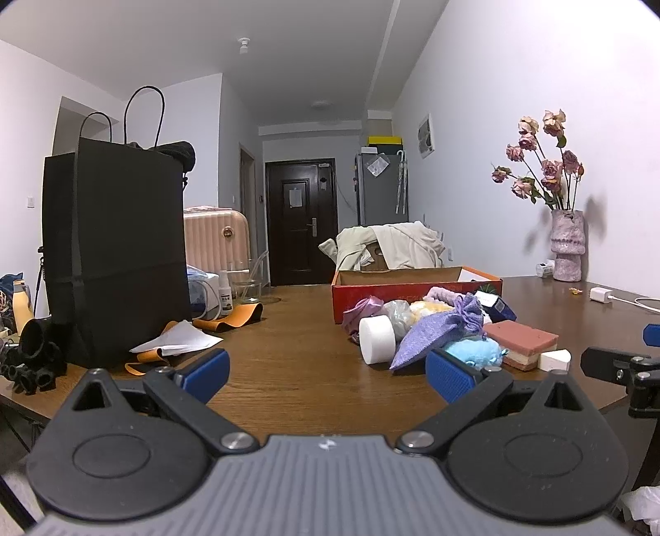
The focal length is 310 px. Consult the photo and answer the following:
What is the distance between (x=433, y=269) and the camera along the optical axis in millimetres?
744

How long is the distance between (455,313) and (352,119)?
479.8 cm

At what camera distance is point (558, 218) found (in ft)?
2.61

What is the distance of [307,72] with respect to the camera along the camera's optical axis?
9.412 ft

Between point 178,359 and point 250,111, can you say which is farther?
point 250,111

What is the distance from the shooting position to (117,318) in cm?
36.1

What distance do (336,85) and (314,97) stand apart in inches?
16.92

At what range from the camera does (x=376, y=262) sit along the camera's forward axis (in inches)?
57.77

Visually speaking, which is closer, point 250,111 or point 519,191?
point 519,191

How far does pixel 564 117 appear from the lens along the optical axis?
1.926ft

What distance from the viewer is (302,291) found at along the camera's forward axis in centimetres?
87.2

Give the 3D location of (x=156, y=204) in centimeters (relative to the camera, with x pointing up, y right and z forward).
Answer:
(12.0, -28.8, 44.8)

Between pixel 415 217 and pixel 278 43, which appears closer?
pixel 278 43

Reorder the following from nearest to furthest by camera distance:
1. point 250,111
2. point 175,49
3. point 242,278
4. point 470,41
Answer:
1. point 242,278
2. point 470,41
3. point 175,49
4. point 250,111

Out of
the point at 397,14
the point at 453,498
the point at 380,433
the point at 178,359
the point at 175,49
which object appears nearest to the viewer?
the point at 453,498

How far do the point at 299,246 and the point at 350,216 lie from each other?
3.187 ft

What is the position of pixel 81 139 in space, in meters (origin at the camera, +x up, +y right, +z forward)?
(0.181, -0.330, 0.280)

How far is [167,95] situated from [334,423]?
3.68 metres

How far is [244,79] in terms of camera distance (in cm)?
286.1

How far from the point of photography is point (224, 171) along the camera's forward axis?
118.25 inches

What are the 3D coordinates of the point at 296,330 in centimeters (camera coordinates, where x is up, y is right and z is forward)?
(-9.3, -5.6, 52.1)

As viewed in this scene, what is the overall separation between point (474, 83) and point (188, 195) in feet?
8.81

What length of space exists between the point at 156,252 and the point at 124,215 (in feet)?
0.31
